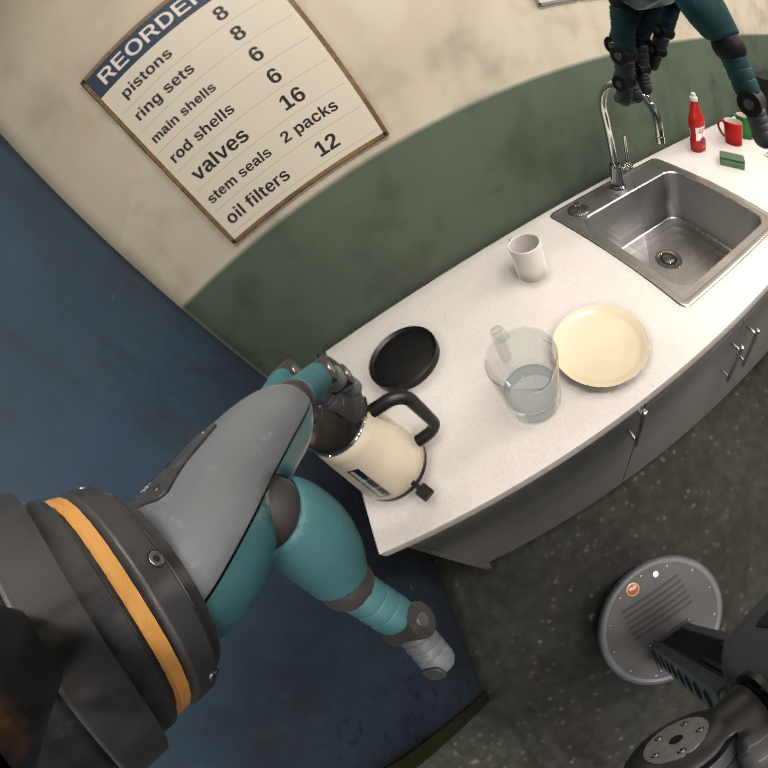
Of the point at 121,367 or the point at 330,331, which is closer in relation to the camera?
the point at 121,367

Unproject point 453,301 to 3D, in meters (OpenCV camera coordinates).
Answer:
(0.179, -0.212, 0.873)

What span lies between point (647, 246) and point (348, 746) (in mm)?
1489

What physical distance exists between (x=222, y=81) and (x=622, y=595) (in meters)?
1.712

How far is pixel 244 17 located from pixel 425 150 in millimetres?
523

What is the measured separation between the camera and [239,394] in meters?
0.860

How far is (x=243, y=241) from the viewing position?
74.1 centimetres

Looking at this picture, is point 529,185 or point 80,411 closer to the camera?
point 80,411

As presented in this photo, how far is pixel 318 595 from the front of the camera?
0.333ft

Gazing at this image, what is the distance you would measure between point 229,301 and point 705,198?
4.717 ft

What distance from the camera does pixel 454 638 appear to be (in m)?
1.073

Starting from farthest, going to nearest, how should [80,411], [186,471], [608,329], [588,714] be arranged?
1. [588,714]
2. [608,329]
3. [80,411]
4. [186,471]

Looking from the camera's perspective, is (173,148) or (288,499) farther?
(173,148)

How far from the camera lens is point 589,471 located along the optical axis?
77.9 centimetres

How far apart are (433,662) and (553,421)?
0.547 meters

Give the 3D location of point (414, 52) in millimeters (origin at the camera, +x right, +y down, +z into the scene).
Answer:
(67, -724, 521)

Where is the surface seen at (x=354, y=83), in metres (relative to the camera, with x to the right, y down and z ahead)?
(-0.062, -0.634, 0.548)

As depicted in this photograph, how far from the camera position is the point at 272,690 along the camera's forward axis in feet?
1.306

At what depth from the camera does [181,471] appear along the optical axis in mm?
81

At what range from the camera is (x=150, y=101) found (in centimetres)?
43.8

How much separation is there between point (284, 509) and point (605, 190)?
1.177 meters

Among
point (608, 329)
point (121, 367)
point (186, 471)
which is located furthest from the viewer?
point (608, 329)

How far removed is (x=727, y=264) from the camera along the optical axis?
489 millimetres
